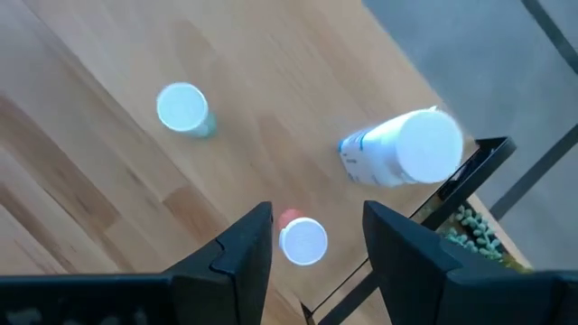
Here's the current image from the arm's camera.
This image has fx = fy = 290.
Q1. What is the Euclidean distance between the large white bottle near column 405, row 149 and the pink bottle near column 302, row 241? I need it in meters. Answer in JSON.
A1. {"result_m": 0.075}

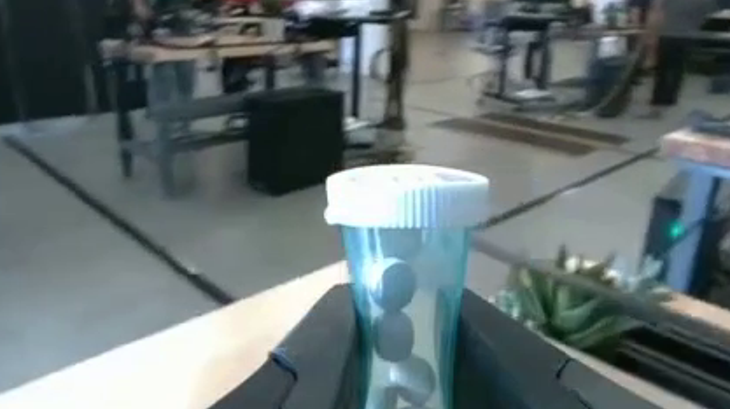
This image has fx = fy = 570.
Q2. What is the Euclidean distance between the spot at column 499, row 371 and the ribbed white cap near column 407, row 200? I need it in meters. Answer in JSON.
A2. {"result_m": 0.027}

